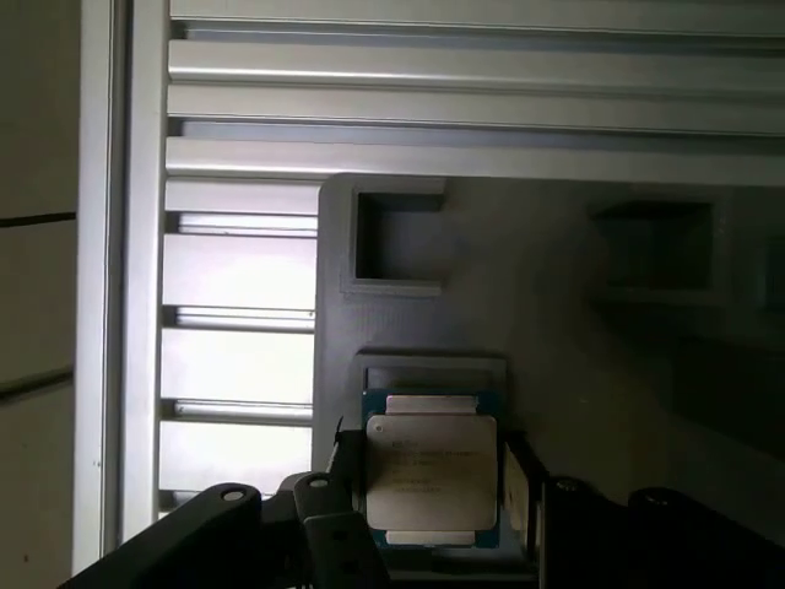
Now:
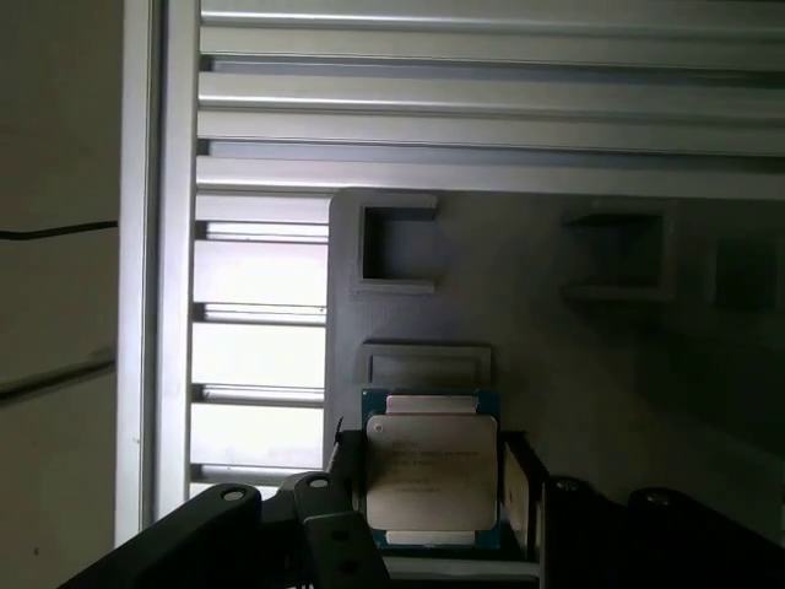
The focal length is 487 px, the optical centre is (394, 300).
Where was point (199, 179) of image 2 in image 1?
[169, 164]
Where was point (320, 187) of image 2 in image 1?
[309, 172]
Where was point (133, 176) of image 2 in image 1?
[93, 159]
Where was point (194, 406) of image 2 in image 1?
[164, 424]
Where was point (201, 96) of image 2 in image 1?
[172, 68]
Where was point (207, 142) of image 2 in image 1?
[180, 122]
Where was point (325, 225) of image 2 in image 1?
[314, 216]
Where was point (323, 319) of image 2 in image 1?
[311, 325]
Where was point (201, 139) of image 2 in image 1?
[172, 117]
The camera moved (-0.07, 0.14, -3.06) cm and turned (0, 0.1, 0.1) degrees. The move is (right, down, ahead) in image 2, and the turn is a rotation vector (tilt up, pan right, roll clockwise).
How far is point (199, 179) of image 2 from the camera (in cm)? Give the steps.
In image 1: (169, 164)
Lens distortion: small
Corrected for the turn = (169, 164) rotated by (0, -0.1, -0.1) degrees = (168, 164)
Disparity in x = 168 - 199 = -31 px
Pixels from centre = 168 - 394 = -226 px
Depth = (focal length * move right - pixels from centre * move ahead) / disparity = (487 * (-0.07) - (-226) * (-3.06)) / (-31) = (-34.09 - 691.56) / (-31) = -725.65 / (-31) = 23.4 cm
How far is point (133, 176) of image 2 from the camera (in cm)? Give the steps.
In image 1: (93, 159)
Lens distortion: small
Corrected for the turn = (93, 159) rotated by (0, -0.1, -0.1) degrees = (92, 159)
Disparity in x = 92 - 133 = -41 px
Pixels from centre = 92 - 394 = -302 px
Depth = (focal length * move right - pixels from centre * move ahead) / disparity = (487 * (-0.07) - (-302) * (-3.06)) / (-41) = (-34.09 - 924.12) / (-41) = -958.21 / (-41) = 23.4 cm
